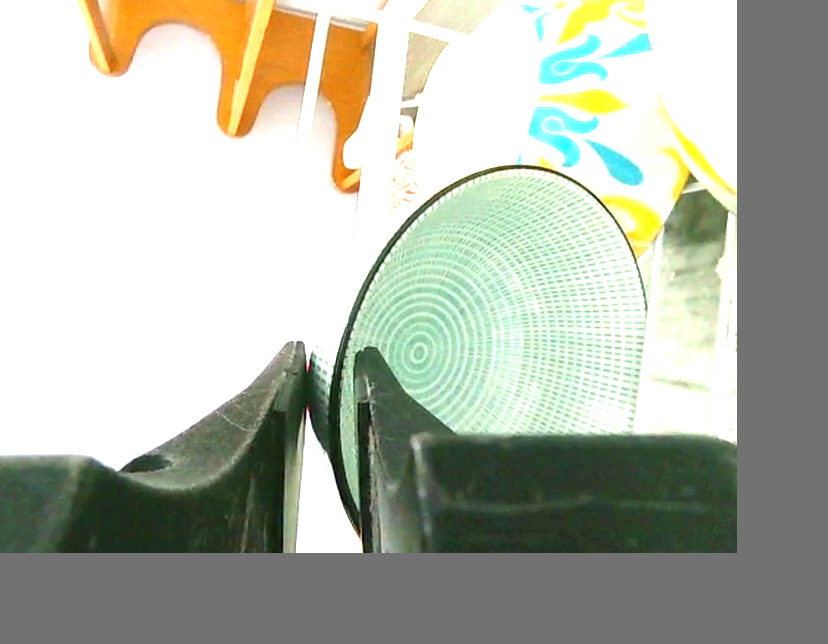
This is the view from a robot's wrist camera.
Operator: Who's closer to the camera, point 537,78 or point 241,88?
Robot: point 537,78
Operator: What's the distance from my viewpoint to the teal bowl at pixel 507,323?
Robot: 0.183 metres
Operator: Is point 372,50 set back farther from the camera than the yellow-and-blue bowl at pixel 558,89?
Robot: yes
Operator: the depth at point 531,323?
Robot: 0.183 metres
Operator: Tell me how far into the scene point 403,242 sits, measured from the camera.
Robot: 0.158 metres
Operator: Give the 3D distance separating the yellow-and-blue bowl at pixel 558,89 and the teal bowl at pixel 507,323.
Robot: 0.072 metres
